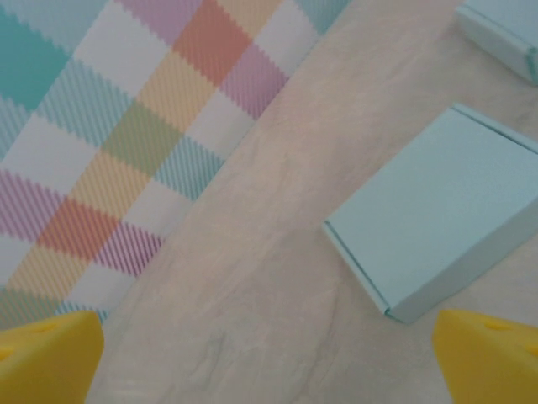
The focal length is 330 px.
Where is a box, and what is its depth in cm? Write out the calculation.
Pixel: (437, 219)
Endpoints: (356, 275), (532, 140)
Span in pixels = √((532 - 356)² + (275 - 140)²) = 222 px
True span ≈ 15.3 cm
Distance = focal length × true span / span in pixels = 330 × 15.3 / 222 = 22.7 cm
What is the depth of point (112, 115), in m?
0.46
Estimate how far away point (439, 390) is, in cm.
23.0
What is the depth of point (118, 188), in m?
0.51
